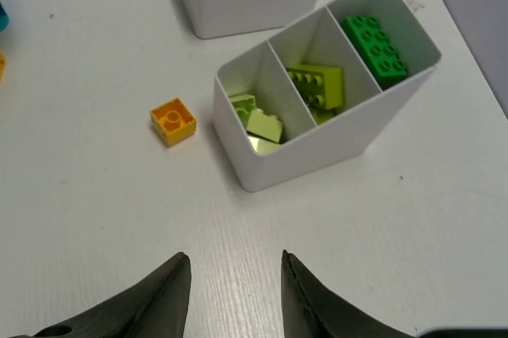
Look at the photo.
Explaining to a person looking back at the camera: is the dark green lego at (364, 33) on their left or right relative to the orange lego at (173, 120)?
Left
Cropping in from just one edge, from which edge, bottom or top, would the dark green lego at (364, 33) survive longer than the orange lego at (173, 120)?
Bottom
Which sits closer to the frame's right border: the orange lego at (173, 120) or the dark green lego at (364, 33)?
The dark green lego
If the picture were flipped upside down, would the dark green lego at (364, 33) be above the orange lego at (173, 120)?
No
